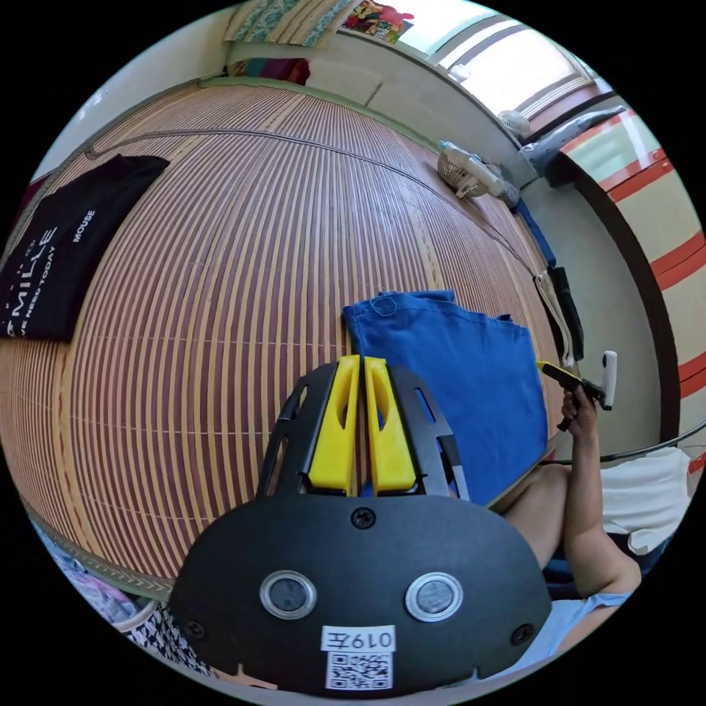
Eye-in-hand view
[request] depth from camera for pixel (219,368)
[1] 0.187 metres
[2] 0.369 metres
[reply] [1] 0.187 metres
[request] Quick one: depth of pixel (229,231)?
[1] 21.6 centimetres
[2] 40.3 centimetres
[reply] [1] 21.6 centimetres
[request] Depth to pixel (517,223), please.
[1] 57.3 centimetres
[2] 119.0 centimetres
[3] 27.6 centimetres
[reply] [2] 119.0 centimetres
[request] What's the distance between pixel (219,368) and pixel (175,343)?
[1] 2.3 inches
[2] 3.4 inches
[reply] [1] 2.3 inches
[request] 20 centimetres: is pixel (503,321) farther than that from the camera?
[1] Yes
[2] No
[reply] [1] Yes
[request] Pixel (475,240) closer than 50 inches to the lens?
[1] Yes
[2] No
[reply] [1] Yes
